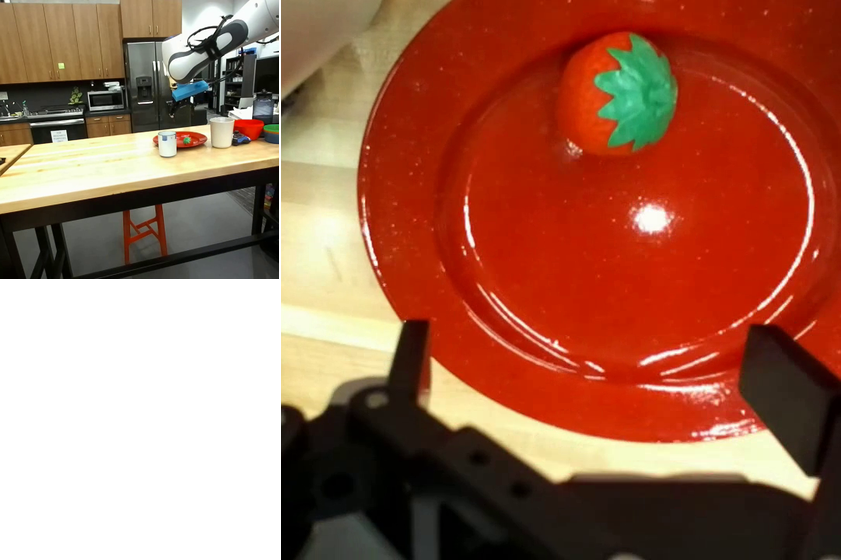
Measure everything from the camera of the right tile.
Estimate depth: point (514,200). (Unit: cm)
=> That's 27.3 centimeters.
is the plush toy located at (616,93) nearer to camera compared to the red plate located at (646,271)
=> Yep
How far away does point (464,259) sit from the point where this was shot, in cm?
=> Point (464,259) sits about 28.8 centimeters away.
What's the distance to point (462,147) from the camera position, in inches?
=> 10.1 inches.
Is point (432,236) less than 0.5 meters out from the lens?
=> Yep
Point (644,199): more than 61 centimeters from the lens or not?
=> Nope
